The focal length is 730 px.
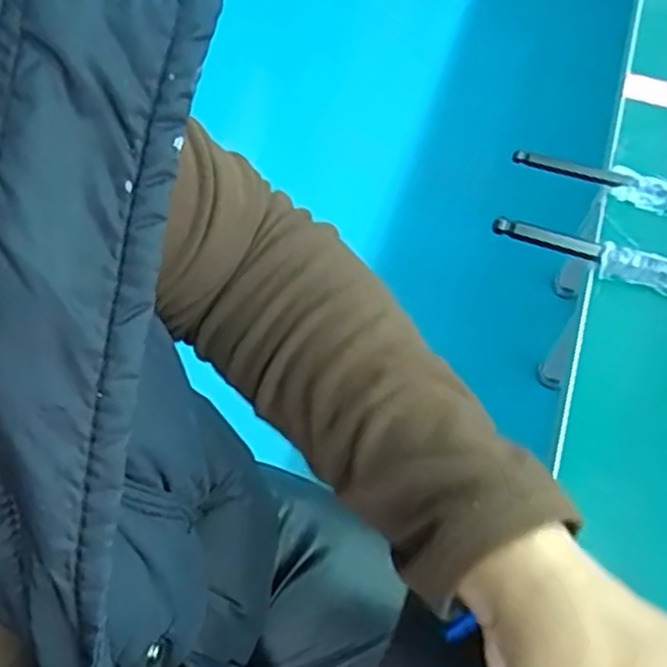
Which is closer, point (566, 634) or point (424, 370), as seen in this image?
point (566, 634)

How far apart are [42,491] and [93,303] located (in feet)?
0.120

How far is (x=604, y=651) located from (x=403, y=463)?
8.7 centimetres

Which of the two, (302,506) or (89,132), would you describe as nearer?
(89,132)

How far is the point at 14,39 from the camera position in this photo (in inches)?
4.88

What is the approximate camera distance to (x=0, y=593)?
0.540 feet

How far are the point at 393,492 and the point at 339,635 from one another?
0.849ft

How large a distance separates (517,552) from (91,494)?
0.142 meters

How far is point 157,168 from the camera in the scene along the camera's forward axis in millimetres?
129

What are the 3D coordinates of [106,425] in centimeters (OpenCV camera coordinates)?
(-4.2, 1.7, 13.2)

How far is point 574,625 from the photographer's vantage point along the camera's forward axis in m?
0.207

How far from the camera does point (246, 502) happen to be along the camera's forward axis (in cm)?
41.9

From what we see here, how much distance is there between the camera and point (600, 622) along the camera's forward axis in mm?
206

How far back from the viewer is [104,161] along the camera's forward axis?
0.128 m

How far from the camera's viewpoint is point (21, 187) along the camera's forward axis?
121mm

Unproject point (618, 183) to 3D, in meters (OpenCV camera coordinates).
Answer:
(0.180, -0.094, 0.474)

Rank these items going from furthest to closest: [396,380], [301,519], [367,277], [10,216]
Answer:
1. [301,519]
2. [367,277]
3. [396,380]
4. [10,216]

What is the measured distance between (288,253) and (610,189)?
0.258m

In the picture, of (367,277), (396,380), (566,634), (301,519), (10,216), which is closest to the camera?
(10,216)

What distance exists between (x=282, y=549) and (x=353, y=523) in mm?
52

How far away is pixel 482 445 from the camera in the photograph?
0.253 metres

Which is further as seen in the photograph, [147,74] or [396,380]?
[396,380]

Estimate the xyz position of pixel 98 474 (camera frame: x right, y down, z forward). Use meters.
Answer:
(-0.044, 0.026, 0.134)
